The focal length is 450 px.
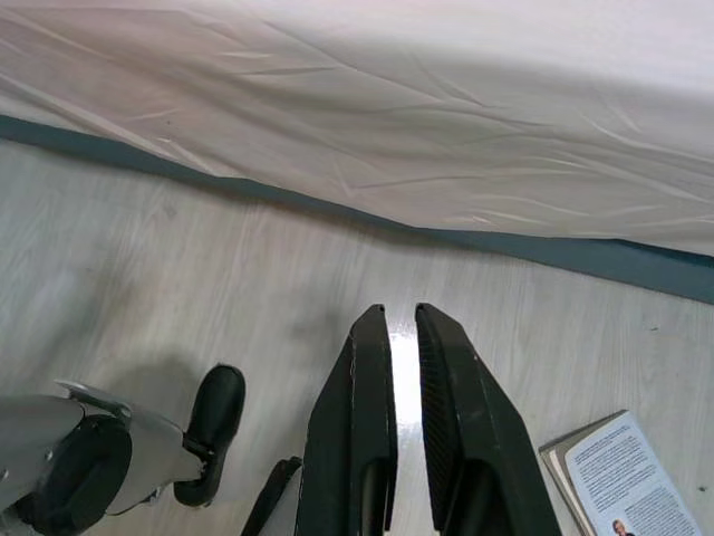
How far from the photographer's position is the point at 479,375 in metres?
0.080

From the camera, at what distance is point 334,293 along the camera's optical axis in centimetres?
71.1

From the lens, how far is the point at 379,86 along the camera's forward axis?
341 millimetres

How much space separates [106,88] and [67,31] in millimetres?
55

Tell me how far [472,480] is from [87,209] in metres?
0.825

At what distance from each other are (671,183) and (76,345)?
2.587 ft

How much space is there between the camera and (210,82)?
386mm

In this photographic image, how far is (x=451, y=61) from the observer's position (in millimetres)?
306

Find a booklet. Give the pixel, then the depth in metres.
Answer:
(619,474), 0.634 metres

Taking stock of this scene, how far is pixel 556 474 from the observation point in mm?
645

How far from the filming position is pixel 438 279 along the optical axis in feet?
2.341

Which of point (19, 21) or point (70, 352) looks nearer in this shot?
point (19, 21)

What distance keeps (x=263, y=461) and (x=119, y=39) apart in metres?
0.553

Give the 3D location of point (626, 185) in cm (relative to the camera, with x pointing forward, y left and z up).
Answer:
(37.1, -22.1, 6.3)

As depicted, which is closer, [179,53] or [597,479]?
[179,53]

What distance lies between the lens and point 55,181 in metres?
0.750

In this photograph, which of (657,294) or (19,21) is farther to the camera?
(657,294)

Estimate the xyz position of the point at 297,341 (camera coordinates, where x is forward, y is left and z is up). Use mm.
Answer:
(698, 89, -119)
